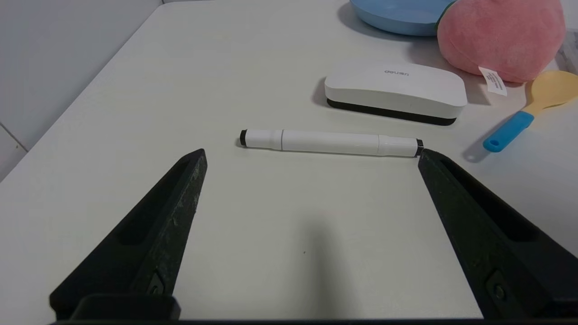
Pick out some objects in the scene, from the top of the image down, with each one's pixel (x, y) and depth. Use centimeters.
- pink plush toy: [516, 39]; 27.2 cm
- yellow and blue spoon: [550, 89]; 28.3 cm
- white whiteboard eraser: [416, 92]; 25.2 cm
- white marker pen: [376, 145]; 23.4 cm

